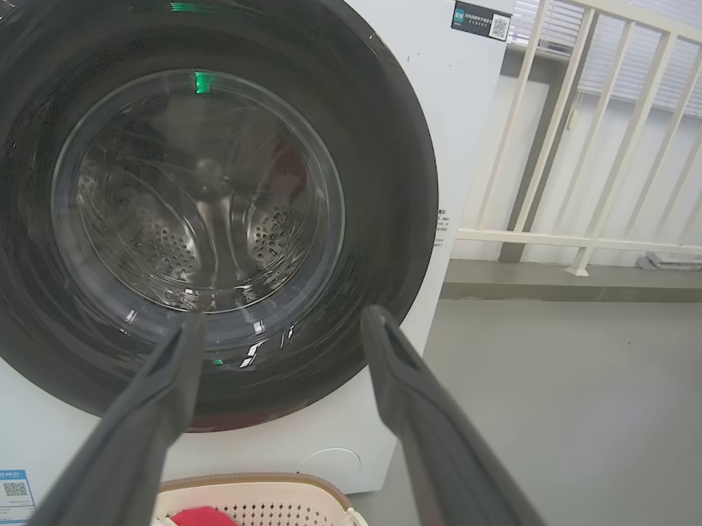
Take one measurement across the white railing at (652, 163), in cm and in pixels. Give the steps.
True span ≈ 93.4 cm
Opposite edges: (631, 250), (687, 26)
Span in the image = √((687 − 631)² + (250 − 26)²) = 231 px
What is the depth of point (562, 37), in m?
1.420
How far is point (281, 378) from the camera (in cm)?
47.5
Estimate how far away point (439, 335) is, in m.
1.233
